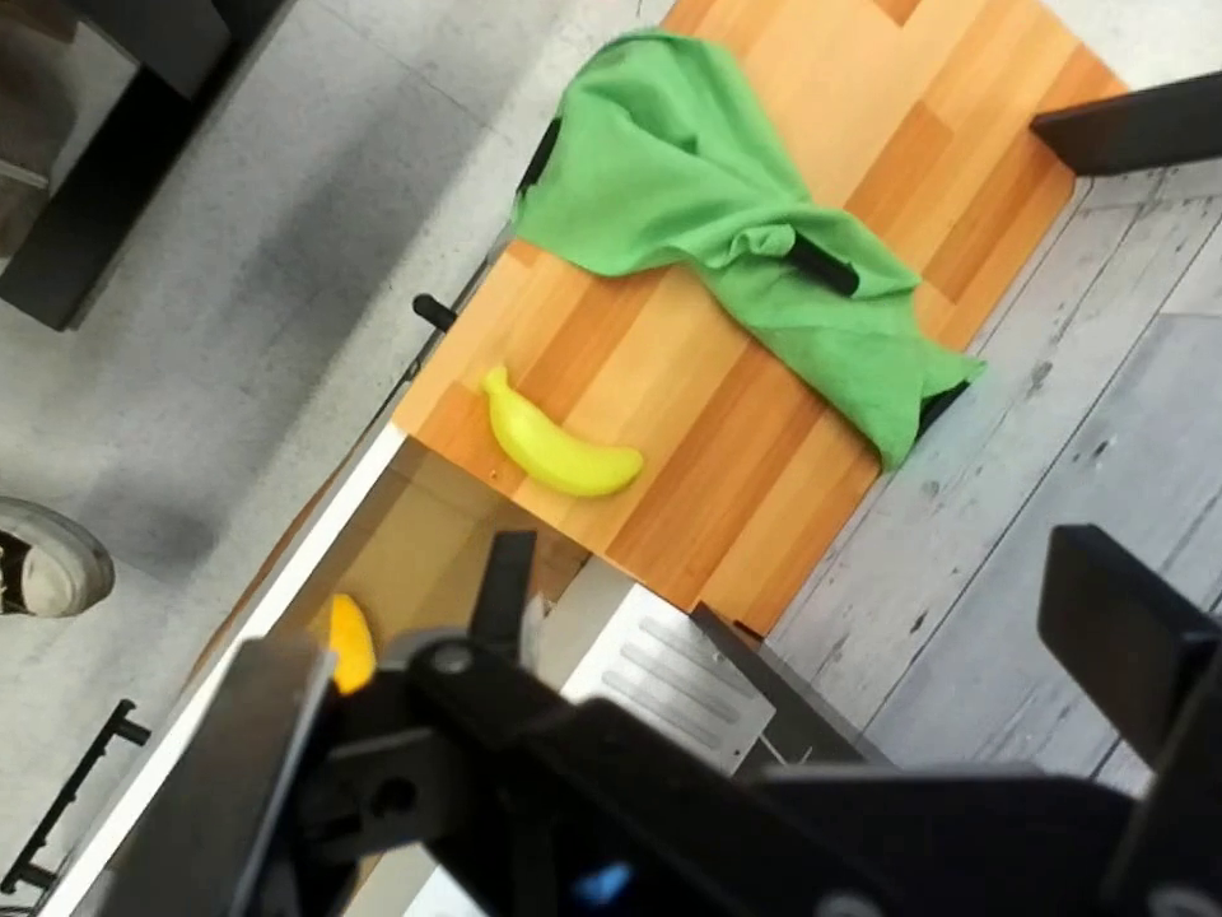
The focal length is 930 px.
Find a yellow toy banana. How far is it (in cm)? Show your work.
Pixel: (556, 447)
Edges: (487, 405), (623, 490)
Apparent span = sqrt((623 - 487)^2 + (490 - 405)^2) = 160 px
Real span ≈ 8.3 cm
Depth = focal length * real span / apparent span = 930 * 8.3 / 160 = 48.2 cm
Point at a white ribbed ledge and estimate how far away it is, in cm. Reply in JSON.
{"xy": [671, 676], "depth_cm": 53.1}
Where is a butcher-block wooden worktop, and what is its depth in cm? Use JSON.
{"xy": [716, 473], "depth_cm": 51.8}
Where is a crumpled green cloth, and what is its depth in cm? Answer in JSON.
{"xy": [703, 180], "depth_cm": 45.2}
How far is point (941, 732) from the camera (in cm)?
38.7
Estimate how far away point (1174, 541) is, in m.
0.343
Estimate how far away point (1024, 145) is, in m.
0.515
